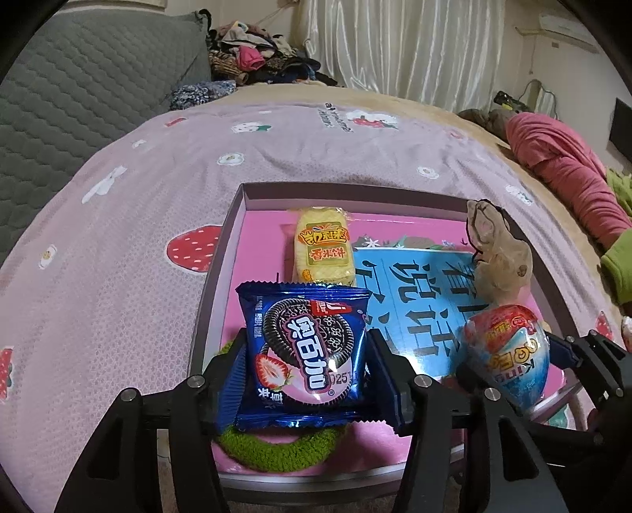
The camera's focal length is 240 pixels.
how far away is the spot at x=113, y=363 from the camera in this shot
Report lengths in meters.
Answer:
Its depth is about 0.114m.
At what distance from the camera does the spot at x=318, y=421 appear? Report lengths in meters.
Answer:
Depth: 0.088m.
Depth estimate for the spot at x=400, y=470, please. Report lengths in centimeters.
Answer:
The spot at x=400, y=470 sits about 9.3cm away.
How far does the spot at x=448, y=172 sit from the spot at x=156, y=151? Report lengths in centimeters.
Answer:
I'd say 47.6cm.
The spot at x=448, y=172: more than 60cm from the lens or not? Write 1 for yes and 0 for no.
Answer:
0
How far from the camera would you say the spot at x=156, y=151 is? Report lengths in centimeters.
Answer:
The spot at x=156, y=151 sits about 31.5cm away.
